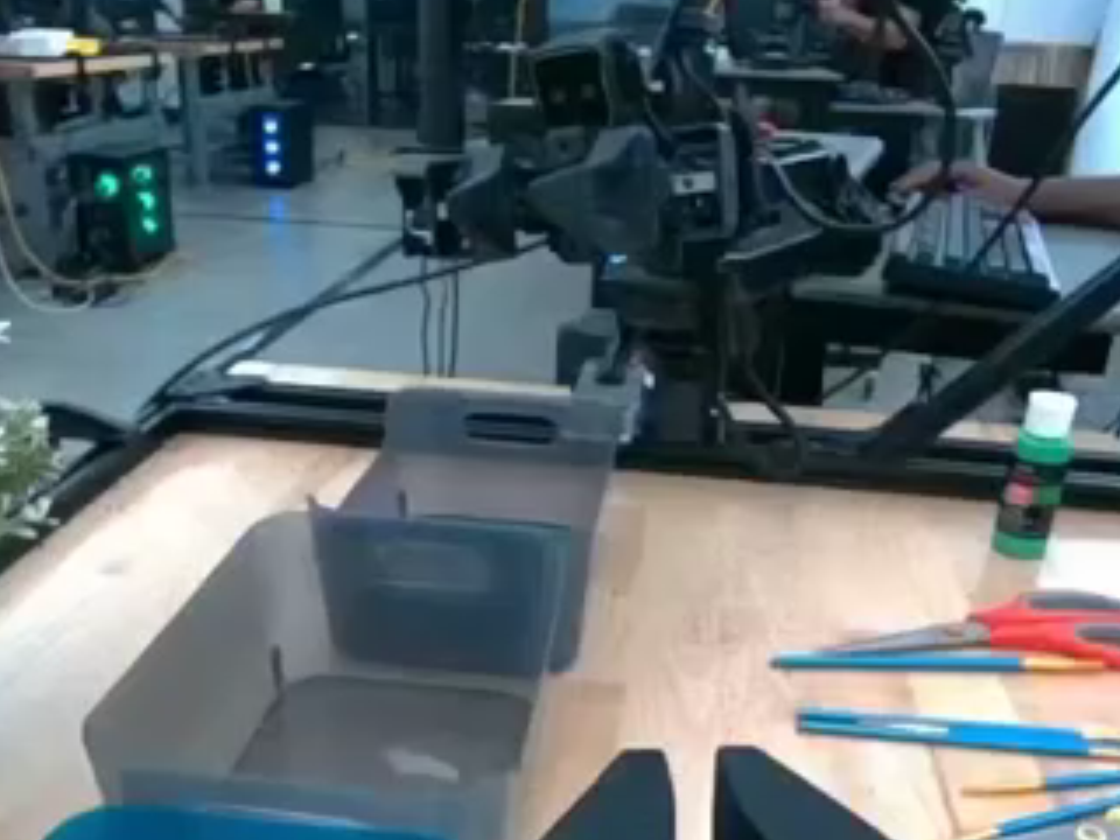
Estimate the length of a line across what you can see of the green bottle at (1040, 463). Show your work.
Actual span ≈ 10.0 cm
Endpoints: (1015, 554), (1060, 392)
Span in pixels = √((1060 − 1015)² + (554 − 392)²) = 168 px
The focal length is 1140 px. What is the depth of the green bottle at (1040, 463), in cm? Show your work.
Depth = focal length × actual span ÷ span in pixels = 1140 × 10.0 ÷ 168 = 67.9 cm
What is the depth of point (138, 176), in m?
4.16
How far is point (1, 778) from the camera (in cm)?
46.0
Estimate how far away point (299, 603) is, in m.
0.52
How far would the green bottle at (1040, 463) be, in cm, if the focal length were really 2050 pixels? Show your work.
Depth = focal length × actual span ÷ span in pixels = 2050 × 10.0 ÷ 168 = 122.0 cm
